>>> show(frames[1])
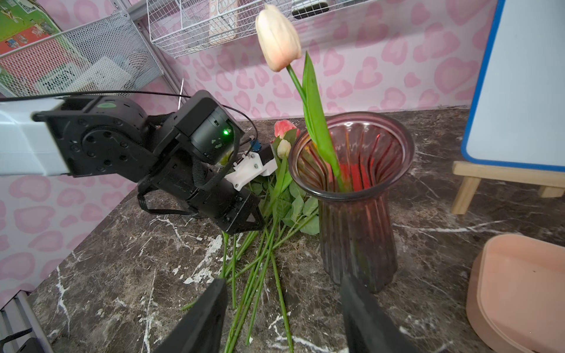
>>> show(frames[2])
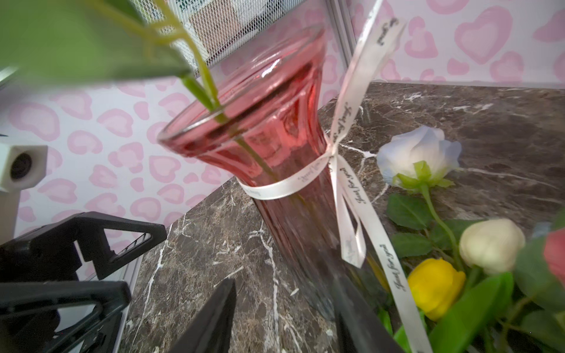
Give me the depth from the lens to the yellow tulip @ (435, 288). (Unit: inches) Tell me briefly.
Approximately 6.3in.
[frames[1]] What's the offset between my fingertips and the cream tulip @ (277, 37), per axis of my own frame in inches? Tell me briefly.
Go 0.2in left, 4.3in up and 4.8in forward.
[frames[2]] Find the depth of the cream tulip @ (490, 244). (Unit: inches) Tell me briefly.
Looks like 6.0in.
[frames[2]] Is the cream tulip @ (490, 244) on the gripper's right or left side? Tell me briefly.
right
